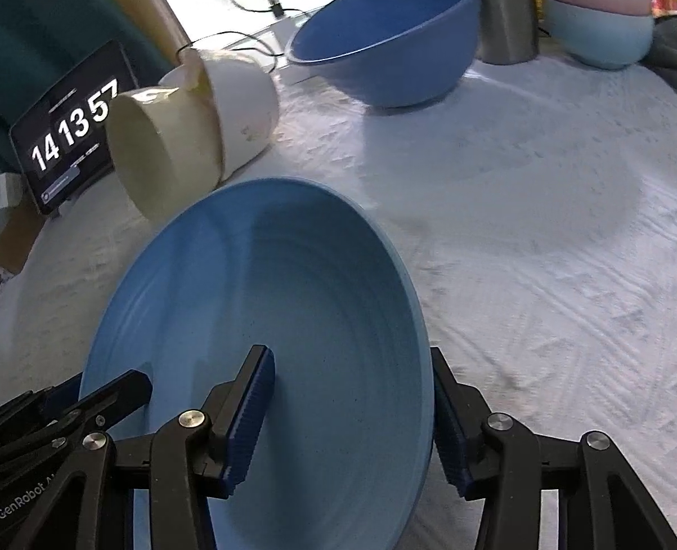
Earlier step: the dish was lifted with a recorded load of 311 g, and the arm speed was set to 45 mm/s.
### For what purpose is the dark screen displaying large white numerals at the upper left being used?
Displaying the time.

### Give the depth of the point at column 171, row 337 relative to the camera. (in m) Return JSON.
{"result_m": 0.173}

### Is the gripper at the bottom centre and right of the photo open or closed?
It is open.

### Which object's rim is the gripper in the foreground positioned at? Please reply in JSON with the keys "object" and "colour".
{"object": "round dish", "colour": "blue"}

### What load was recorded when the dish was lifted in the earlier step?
The recorded load was 311 g.

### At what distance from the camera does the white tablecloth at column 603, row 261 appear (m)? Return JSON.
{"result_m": 0.133}

